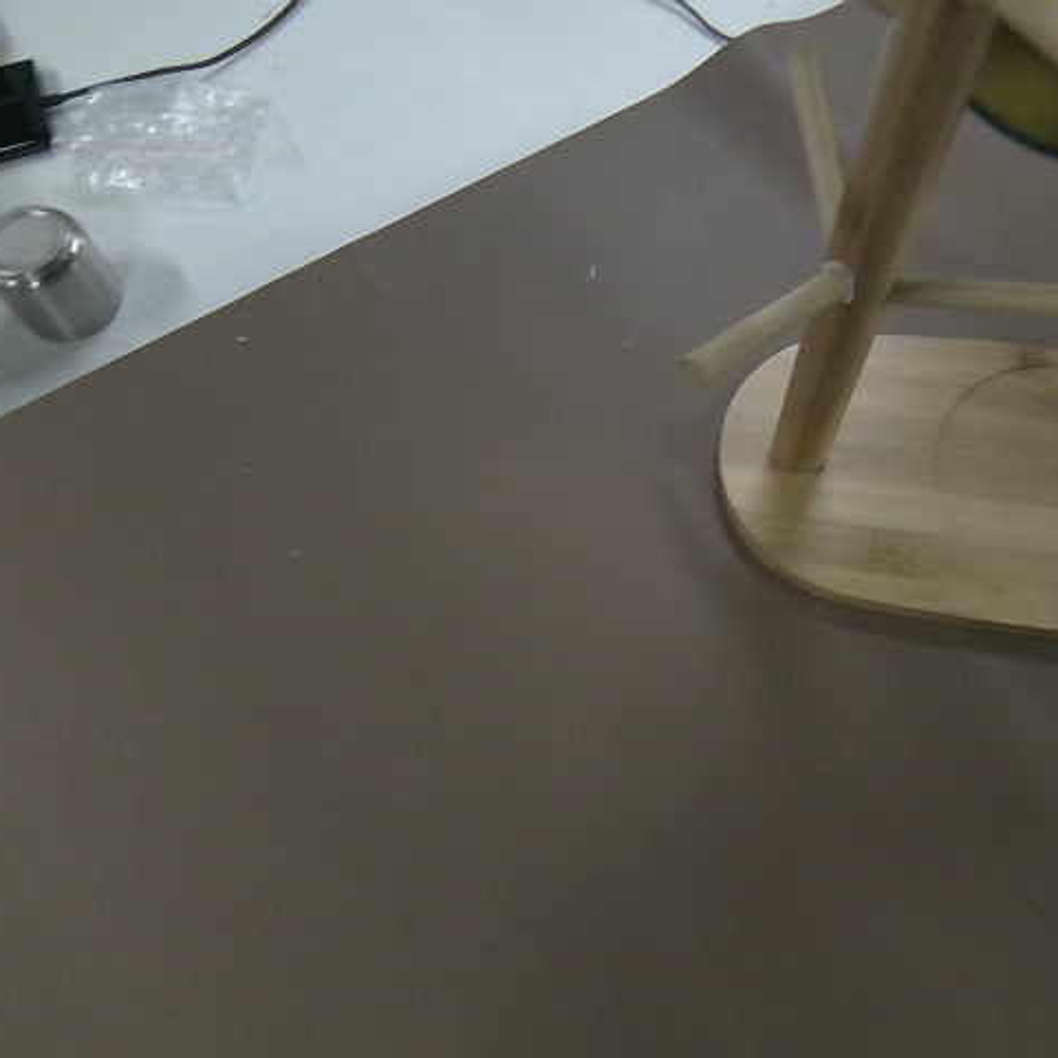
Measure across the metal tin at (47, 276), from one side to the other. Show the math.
Actual size: about 5.8 cm
Opposite edges: (8, 310), (92, 239)
Apparent size = sqrt((92 - 8)^2 + (310 - 239)^2) = 110 px
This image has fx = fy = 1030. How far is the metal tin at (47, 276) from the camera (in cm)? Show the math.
Distance = focal length * actual size / apparent size = 1030 * 5.8 / 110 = 54.3 cm
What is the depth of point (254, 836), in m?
0.374
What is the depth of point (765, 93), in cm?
53.3
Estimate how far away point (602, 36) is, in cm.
68.7
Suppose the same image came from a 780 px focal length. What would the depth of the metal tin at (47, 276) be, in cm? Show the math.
Distance = focal length * actual size / apparent size = 780 * 5.8 / 110 = 41.1 cm
